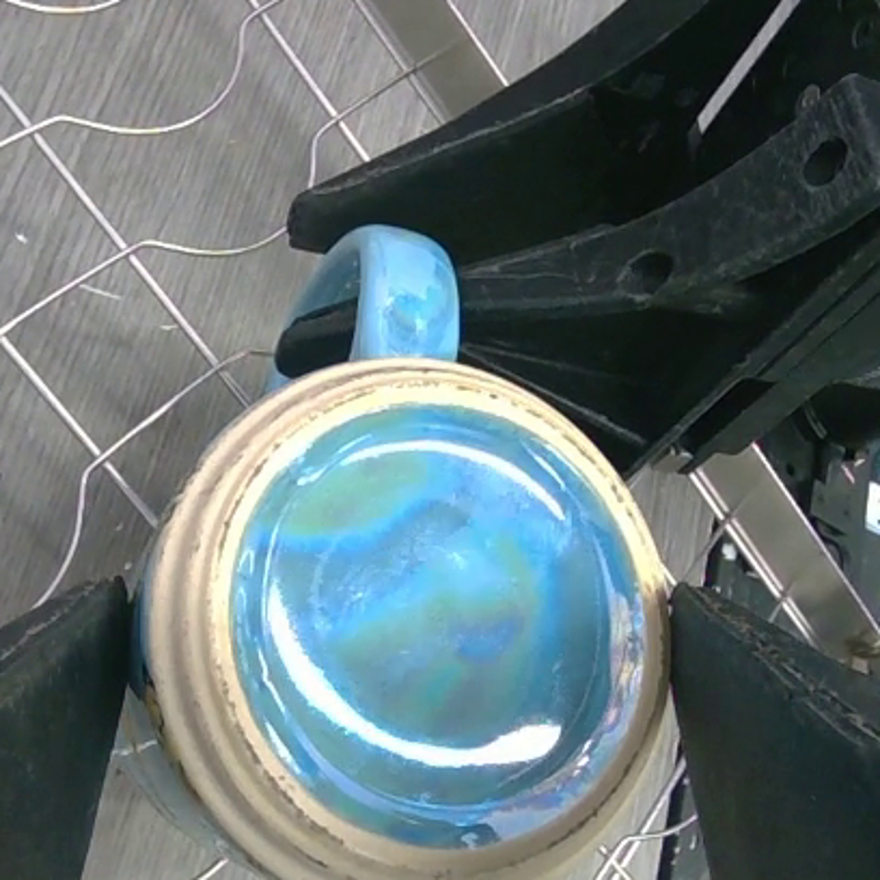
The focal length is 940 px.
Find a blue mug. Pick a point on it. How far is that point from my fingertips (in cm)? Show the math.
Where the fingertips would meet: at (393, 601), depth ≈ 14.9 cm
Blue mug: at (406, 585), depth ≈ 13.7 cm
Forward = object depth − fingertip depth = 13.7 − 14.9 = -1.2 cm
Right of the fingertips ≈ 0.2 cm
Down from the fingertips ≈ -0.4 cm
Straight-line distance = √(forward² + right² + down²) = √((-1.2)² + 0.2² + (-0.4)²) = 1.3 cm
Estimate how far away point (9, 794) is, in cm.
10.3
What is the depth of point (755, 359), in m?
0.17
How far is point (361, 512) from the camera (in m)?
0.14
